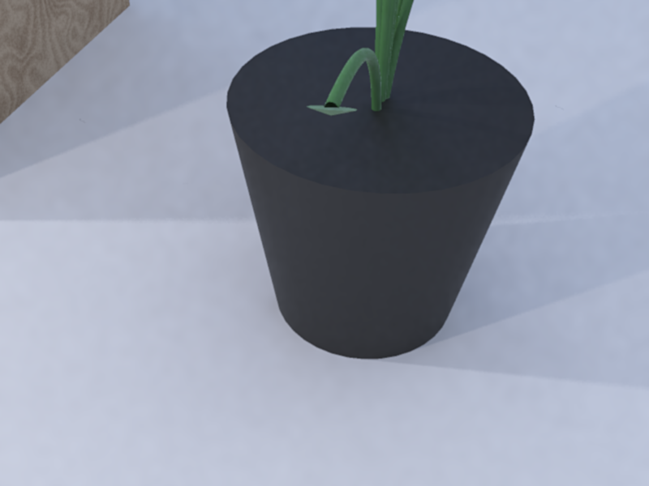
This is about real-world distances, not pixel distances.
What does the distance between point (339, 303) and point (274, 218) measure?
0.047 meters

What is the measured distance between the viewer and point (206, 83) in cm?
54.5

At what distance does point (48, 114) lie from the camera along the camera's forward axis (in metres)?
0.512

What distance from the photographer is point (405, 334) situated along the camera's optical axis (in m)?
0.359

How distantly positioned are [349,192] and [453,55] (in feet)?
0.355

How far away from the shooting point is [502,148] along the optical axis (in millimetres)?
304

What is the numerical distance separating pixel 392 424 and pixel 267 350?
2.68 inches

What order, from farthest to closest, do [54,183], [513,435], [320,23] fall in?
[320,23], [54,183], [513,435]

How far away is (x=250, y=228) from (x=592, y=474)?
210 millimetres

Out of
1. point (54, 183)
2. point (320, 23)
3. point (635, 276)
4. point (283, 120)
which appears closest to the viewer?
point (283, 120)

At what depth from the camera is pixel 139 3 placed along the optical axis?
630 millimetres

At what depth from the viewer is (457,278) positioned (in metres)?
0.347

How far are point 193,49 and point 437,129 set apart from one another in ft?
1.032

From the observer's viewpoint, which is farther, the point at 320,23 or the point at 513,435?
the point at 320,23

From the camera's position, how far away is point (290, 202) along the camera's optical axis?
11.90 inches

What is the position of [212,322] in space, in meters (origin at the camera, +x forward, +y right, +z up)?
(0.384, -0.053, -0.038)

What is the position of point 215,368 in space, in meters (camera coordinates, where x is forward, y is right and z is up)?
(0.364, -0.049, -0.057)

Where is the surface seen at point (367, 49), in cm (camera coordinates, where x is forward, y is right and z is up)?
(26.4, 1.4, 6.3)

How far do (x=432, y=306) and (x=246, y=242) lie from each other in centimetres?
12.0

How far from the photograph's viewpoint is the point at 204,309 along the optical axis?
15.37 inches

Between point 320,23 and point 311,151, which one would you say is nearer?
point 311,151

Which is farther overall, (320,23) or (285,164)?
(320,23)

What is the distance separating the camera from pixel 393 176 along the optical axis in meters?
0.289
